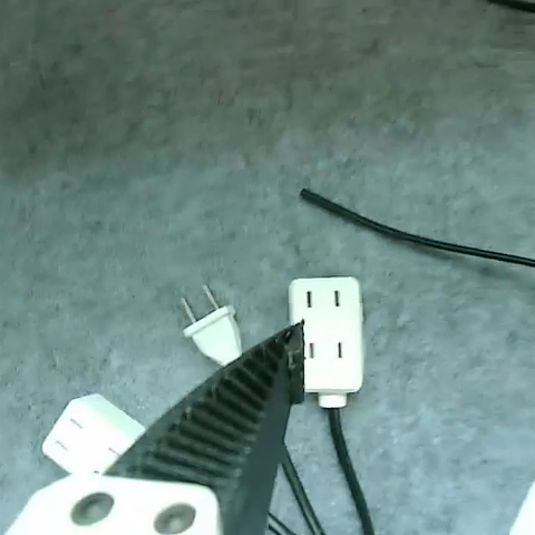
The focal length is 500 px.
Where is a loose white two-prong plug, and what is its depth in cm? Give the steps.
Pixel: (211, 327)
Endpoints: (194, 343), (231, 306)
Apparent size = √((231 − 194)² + (343 − 306)²) = 52 px
Actual size ≈ 2.4 cm
Distance from the camera = focal length × actual size ÷ apparent size = 500 × 2.4 ÷ 52 = 23.1 cm
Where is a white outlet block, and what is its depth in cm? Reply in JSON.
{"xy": [324, 333], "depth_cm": 21.8}
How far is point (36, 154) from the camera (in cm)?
27.4
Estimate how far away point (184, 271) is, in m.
0.250
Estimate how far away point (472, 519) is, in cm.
21.2
